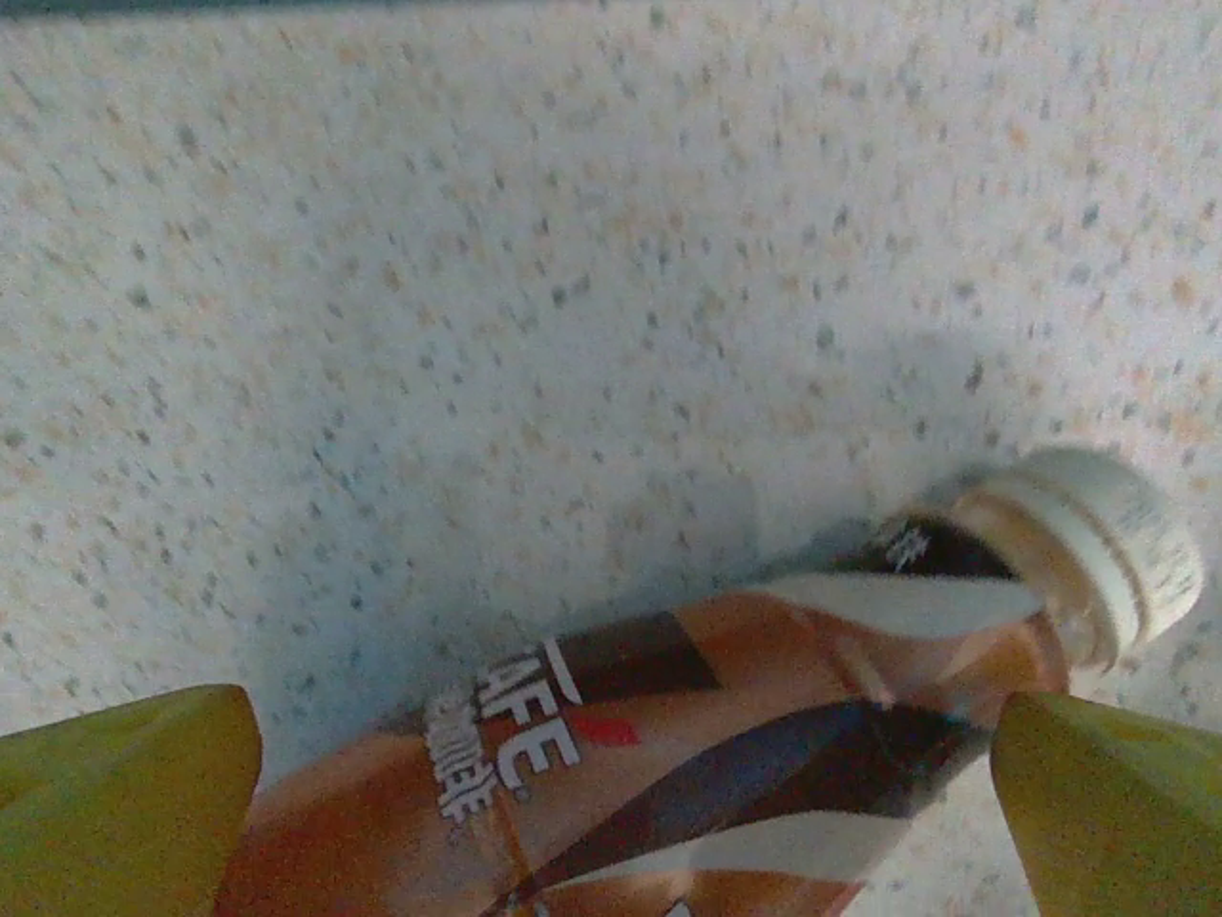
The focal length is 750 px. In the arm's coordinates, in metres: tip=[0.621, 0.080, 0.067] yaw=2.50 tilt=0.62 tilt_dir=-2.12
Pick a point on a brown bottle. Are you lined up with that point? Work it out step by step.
Brown bottle: pixel (764, 690)
Where the gripper would land, going straight down: (622, 727)
Offset right in the image ≈ 0.019 m
Offset up in the image ≈ 0.004 m
Image right, in the arm's axes = (cos(yaw), sin(yaw)) = (cos(2.50), sin(2.50)) = (-0.801, 0.598)
Image up, in the arm's axes = (-sin(yaw), cos(yaw)) = (-0.598, -0.801)
Move = offset right * image right + offset up * image up = 0.019 * (-0.801, 0.598) + 0.004 * (-0.598, -0.801) = (-0.018, 0.008) m
Target = tip + move = (0.621, 0.080) + (-0.018, 0.008) = (0.603, 0.088) m
Distance to move = sqrt((-0.018)^2 + 0.008^2) = 0.01970 m
Lined up (within 0.02 m)? 0.01970 < 0.02, so yes
